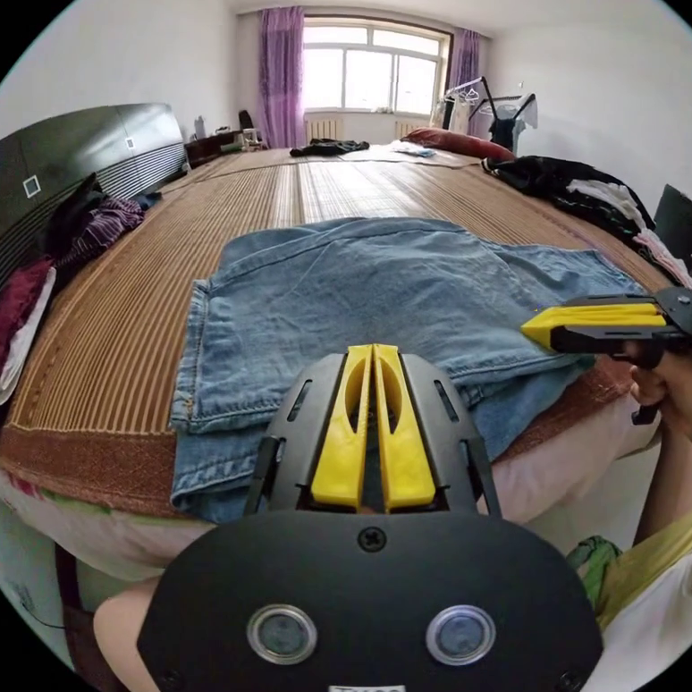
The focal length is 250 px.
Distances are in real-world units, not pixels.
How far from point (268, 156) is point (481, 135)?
2.96 m

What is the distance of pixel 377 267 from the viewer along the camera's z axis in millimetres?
262

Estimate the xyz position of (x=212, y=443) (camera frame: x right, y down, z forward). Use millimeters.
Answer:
(-94, 66, 156)

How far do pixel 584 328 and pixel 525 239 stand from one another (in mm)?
413

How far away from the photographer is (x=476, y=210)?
1.771 feet

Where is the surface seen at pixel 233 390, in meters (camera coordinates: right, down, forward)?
(-0.083, 0.032, 0.176)

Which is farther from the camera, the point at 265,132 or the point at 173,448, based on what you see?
the point at 265,132

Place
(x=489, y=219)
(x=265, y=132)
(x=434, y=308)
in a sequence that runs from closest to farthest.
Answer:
1. (x=434, y=308)
2. (x=489, y=219)
3. (x=265, y=132)

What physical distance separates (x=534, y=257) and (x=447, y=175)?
65.6 centimetres

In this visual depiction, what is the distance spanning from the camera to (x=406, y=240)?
0.994 feet

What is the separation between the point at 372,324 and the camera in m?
0.22

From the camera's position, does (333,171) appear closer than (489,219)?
No

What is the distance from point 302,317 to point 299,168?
0.91 m

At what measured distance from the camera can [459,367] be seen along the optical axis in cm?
18.4

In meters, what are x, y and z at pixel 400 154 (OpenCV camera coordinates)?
(0.274, -1.062, 1.140)

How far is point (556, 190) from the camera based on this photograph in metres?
0.64

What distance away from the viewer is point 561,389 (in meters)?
0.18

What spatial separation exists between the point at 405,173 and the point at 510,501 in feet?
3.22

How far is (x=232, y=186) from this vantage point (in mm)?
720

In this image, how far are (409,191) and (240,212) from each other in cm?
45.2

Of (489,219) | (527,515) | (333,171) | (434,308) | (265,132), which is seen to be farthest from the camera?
(265,132)

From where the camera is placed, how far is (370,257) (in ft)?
0.89

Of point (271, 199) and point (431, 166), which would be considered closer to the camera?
point (271, 199)
